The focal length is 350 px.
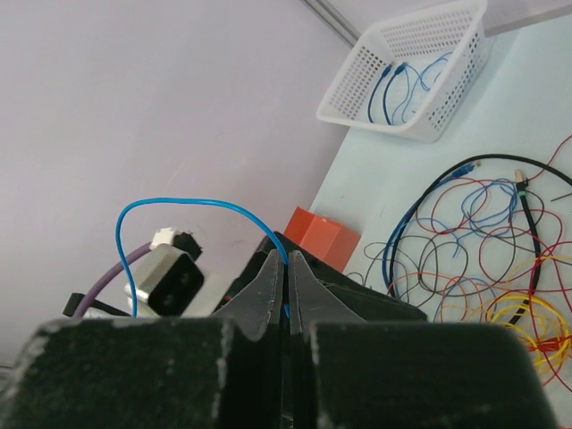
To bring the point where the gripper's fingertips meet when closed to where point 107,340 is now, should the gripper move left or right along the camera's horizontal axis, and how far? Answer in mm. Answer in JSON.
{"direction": "left", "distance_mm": 16}

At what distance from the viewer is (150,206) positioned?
759 mm

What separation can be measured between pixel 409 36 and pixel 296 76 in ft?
0.891

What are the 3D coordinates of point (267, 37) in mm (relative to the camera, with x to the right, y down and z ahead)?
(-52, -419, 809)

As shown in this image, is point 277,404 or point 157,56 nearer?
point 277,404

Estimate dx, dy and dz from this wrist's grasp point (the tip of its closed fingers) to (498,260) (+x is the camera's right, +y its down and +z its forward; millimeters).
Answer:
(283, 42, 320)

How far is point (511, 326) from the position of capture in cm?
42.4

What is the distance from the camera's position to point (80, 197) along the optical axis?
69.3 centimetres

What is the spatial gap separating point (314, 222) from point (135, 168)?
41.6cm

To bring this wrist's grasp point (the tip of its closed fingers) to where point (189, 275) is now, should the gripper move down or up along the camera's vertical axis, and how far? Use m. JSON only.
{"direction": "down", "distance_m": 0.024}

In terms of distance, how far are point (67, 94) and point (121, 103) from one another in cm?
9.4

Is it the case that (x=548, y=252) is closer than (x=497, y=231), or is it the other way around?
(x=548, y=252)

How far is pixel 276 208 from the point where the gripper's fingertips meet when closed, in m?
0.753

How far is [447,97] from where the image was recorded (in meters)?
0.592

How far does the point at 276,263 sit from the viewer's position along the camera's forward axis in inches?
4.81

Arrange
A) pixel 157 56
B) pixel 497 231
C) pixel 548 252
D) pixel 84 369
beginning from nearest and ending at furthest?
pixel 84 369 < pixel 548 252 < pixel 497 231 < pixel 157 56

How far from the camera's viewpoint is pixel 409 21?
2.341 ft

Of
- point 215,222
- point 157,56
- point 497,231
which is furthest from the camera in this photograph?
point 215,222

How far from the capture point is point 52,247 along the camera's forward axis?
27.01 inches

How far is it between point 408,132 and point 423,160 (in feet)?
0.275

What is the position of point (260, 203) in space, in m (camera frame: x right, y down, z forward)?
(-0.074, -0.034, 0.877)

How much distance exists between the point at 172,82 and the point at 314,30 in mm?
378

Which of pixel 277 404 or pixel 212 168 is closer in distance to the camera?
pixel 277 404

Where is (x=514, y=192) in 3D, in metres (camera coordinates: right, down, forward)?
(0.315, -0.034, 0.486)

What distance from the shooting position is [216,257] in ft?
2.788

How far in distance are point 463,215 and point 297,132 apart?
480 millimetres

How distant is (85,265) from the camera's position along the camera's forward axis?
720 millimetres
